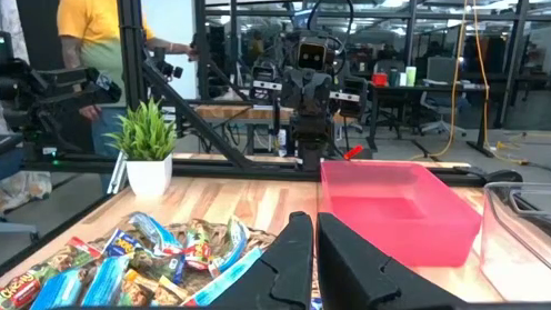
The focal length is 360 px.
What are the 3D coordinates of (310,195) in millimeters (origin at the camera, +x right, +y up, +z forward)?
(67, -76, 682)

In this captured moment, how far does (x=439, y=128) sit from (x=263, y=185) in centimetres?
491.8

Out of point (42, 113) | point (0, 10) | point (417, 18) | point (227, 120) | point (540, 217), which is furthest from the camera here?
point (417, 18)

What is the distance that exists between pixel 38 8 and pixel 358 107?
304.2 centimetres

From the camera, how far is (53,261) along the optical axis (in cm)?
40.8

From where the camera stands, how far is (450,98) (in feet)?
15.092

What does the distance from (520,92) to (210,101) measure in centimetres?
447.7

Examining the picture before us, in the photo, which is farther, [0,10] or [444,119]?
[444,119]

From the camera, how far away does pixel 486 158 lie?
401.3 centimetres

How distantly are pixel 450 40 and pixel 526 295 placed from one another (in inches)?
189.76

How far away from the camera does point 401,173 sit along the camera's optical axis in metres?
0.663

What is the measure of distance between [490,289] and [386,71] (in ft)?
13.361

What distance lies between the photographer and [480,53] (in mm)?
4465

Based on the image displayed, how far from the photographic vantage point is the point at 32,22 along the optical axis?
2760mm

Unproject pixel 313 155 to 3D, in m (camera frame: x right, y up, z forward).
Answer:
(0.081, 0.000, 0.753)

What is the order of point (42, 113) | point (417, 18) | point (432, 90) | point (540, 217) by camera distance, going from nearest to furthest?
point (540, 217) < point (42, 113) < point (432, 90) < point (417, 18)

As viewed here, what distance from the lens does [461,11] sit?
445.1cm

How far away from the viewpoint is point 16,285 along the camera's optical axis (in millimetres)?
357

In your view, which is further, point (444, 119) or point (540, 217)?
point (444, 119)

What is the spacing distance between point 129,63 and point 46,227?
204.4 cm

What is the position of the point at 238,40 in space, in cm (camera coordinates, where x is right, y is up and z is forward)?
(-47.3, 147.2, 473.1)

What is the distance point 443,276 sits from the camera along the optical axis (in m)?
0.421
